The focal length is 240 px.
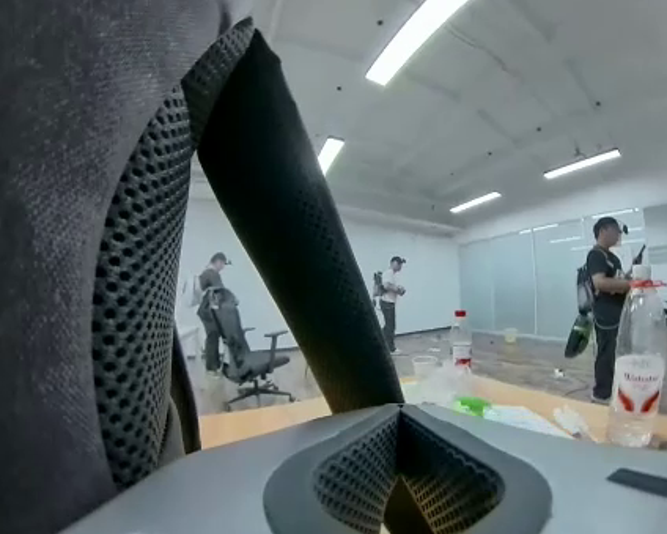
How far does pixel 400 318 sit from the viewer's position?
512.6cm

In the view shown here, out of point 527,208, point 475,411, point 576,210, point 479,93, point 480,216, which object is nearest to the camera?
point 475,411

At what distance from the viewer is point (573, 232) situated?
3089 mm

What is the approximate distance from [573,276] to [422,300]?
3357 millimetres

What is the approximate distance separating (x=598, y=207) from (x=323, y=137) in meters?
5.174

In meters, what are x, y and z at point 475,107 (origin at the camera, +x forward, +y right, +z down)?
(2.756, 1.920, -2.415)

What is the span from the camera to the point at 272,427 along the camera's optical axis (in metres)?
0.479

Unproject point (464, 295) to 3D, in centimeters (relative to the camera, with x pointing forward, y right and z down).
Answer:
(542.6, 332.6, 70.2)

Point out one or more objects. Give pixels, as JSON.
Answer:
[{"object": "backpack", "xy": [33, 202]}]

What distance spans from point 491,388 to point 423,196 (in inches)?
218.27

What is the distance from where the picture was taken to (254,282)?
14.268ft

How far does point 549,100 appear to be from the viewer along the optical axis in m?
2.126

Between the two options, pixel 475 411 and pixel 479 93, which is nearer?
pixel 475 411

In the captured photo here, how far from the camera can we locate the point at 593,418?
24.2cm

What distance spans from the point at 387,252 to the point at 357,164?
1.994 metres

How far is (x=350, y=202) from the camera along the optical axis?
4789 mm

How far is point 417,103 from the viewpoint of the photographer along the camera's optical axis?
2.920 m

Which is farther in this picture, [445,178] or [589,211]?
[445,178]
